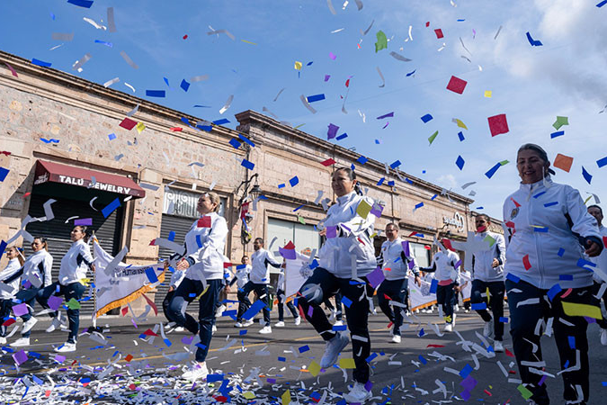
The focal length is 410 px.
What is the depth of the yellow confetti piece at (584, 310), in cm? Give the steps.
Edges: (562, 308), (601, 312)
True size ≈ 26.5 cm
Size in pixels = √((601 − 562)² + (312 − 308)²) = 39 px
Distance = focal length × true size ÷ size in pixels = 410 × 26.5 ÷ 39 = 278.6 cm
